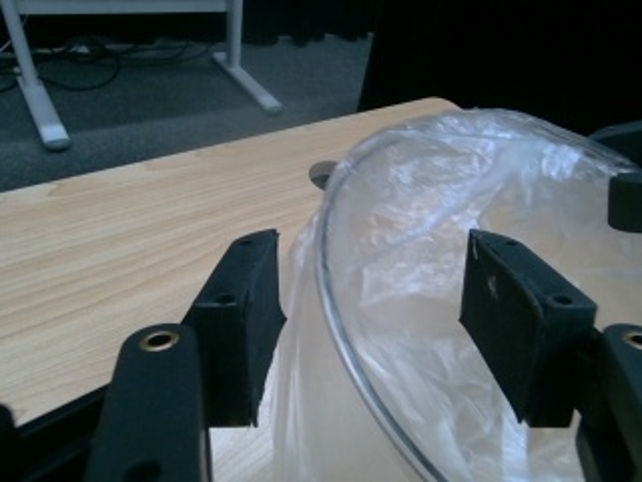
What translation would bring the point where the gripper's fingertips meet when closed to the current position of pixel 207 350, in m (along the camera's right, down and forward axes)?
(-0.031, 0.012, -0.040)

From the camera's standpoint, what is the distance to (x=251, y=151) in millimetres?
409

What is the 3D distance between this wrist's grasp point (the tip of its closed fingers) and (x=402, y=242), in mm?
61

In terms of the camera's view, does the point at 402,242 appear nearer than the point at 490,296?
No

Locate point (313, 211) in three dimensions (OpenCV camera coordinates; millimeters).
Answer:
(-6, -24, 366)

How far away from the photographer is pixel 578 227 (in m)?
0.180

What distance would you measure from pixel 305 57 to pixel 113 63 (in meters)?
0.860

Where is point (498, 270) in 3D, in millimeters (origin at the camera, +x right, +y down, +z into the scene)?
(35, 6, 85)

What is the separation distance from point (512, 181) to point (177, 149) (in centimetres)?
136.7

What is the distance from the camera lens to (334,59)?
2140mm

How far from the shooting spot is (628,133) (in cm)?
18.2

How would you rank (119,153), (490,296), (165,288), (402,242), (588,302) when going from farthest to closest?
(119,153)
(165,288)
(402,242)
(490,296)
(588,302)

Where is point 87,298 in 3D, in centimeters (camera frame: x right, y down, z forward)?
(-14.5, 3.6, 27.2)

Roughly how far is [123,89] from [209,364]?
1779mm

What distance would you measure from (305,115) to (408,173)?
5.259 feet

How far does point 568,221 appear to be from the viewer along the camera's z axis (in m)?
0.180

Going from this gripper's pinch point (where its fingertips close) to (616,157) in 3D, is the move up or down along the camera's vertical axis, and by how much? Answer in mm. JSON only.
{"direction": "up", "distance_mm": 42}

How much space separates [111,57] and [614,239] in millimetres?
1979

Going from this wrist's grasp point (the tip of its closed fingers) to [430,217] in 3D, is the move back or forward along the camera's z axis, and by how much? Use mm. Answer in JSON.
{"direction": "forward", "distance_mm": 61}

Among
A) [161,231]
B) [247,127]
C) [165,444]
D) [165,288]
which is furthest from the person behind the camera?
[247,127]

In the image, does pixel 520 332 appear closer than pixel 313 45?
Yes

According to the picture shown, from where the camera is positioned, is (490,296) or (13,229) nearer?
(490,296)

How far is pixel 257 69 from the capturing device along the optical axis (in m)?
1.916

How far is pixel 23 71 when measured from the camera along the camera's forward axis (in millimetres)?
1416

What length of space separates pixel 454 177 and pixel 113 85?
5.709ft

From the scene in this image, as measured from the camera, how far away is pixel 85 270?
28.5cm

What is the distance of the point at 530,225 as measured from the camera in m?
0.180
